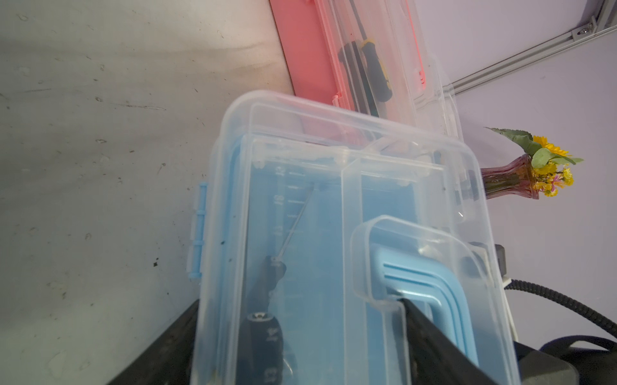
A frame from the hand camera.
Compare the depth of the point at 468,67 and the point at 153,337. Which is farther? Tell me briefly.
I think the point at 468,67.
Compare the depth of the point at 552,55 and the point at 424,324. Which is farther? Tell me briefly.
I think the point at 552,55.
Compare the depth of the point at 403,313 and the point at 445,18. Which is farther? Tell me briefly.
I think the point at 445,18.
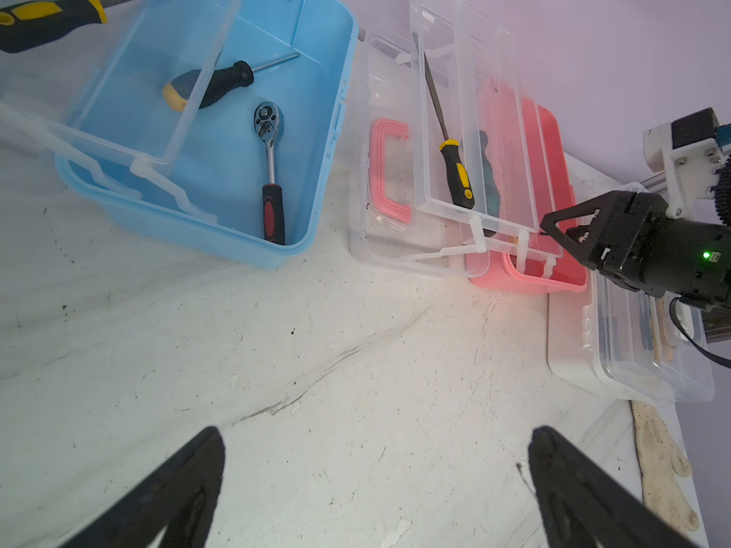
Compare the depth of the point at 606,432 and the point at 233,444. Which is farther? Tell me briefly.
I think the point at 606,432.
Compare the depth of the point at 172,319 and the point at 516,388. Which is farther? Tell me briefly.
I think the point at 516,388.
Compare the depth of the point at 371,504 and the point at 178,487. Which is farther? Tell me briefly.
I think the point at 371,504.
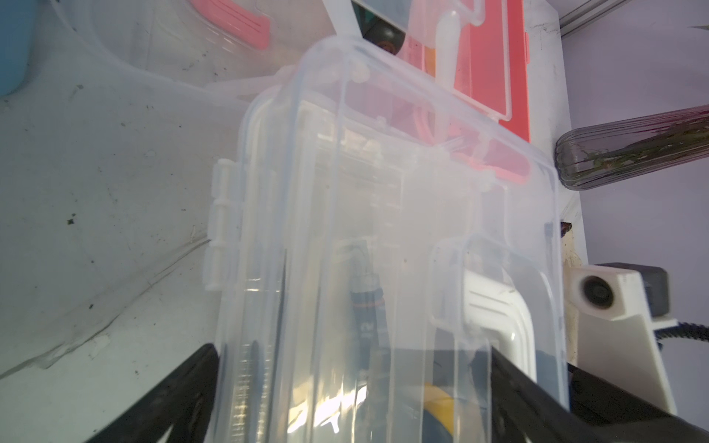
Compare the depth of the point at 140,353 and the point at 545,151. Which is farther? Tell me briefly.
I think the point at 545,151.
Compare the depth of the point at 189,189 and the point at 216,356. Which is farther? Tell me briefly.
I think the point at 189,189.
